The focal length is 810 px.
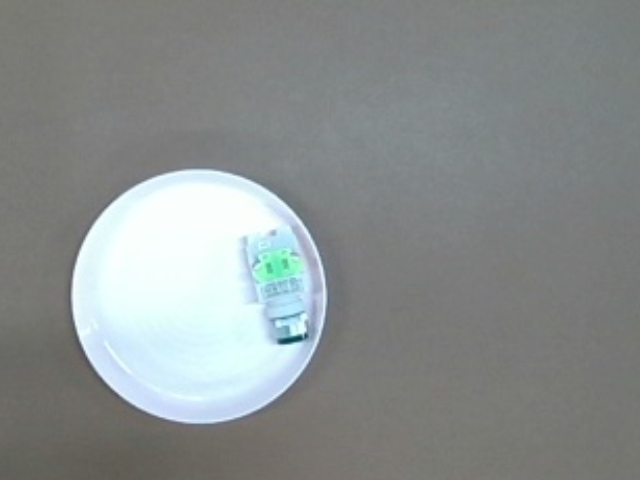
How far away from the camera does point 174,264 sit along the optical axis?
589 millimetres

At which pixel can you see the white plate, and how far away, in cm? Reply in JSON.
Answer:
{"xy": [163, 303], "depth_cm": 58.9}

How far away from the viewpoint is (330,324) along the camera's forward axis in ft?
1.981

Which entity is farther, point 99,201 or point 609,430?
point 609,430

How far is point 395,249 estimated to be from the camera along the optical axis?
607 millimetres

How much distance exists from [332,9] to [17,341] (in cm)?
33.3

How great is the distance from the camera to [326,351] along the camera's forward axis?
0.604 metres

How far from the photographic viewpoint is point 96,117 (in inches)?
23.04

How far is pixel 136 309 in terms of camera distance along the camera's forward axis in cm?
58.7

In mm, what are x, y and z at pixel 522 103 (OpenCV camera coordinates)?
(144, -97, 614)

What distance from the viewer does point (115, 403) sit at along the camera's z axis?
59.0 centimetres

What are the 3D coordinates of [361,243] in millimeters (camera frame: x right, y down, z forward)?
(30, 3, 605)

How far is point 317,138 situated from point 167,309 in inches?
6.53

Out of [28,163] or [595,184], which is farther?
[595,184]

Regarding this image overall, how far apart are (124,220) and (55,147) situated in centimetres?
7.3

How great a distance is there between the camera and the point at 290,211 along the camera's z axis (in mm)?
584

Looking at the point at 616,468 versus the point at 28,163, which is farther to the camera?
the point at 616,468

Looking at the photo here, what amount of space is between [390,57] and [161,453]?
33.7 centimetres
